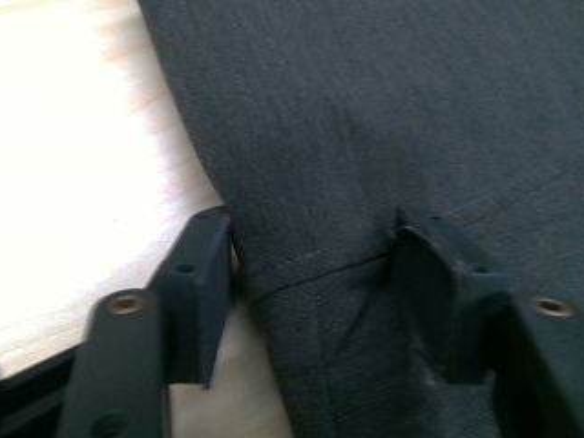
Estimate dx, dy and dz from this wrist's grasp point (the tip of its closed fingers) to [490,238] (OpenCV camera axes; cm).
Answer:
(5.0, -0.2, 0.1)

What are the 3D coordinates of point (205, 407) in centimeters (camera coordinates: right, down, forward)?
(-2.2, 4.8, 9.9)

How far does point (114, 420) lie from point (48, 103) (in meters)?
0.112

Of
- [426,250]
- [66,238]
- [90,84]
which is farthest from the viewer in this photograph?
[90,84]

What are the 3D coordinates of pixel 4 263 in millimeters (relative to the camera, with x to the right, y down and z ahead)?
(-76, 12, 102)

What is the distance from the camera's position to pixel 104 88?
5.06 inches

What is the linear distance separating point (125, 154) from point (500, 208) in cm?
11.6

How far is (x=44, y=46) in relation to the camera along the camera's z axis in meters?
0.130

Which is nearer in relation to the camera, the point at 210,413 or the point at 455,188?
the point at 210,413

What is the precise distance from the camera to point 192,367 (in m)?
0.073

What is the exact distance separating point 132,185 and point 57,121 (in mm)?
32

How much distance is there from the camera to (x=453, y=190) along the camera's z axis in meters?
0.119

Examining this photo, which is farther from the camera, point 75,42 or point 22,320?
point 75,42

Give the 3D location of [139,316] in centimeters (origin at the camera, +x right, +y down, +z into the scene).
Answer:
(-2.5, 1.6, 6.4)

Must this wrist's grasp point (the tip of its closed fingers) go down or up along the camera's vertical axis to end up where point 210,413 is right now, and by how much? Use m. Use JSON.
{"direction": "down", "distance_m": 0.042}

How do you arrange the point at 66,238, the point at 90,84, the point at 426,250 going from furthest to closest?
the point at 90,84 > the point at 66,238 > the point at 426,250

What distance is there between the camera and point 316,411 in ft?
0.273

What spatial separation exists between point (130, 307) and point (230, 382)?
0.155ft

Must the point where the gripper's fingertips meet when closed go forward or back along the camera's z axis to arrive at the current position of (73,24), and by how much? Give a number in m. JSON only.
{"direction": "forward", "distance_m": 0.022}

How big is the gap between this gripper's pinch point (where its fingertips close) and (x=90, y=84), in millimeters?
91

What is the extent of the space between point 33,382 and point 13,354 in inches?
1.76

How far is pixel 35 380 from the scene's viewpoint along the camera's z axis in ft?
0.199

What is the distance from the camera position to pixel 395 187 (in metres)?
0.113

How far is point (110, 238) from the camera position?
0.110m

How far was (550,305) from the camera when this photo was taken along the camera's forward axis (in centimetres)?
7.0

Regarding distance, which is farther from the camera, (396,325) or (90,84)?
(90,84)

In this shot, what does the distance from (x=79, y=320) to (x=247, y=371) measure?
45mm
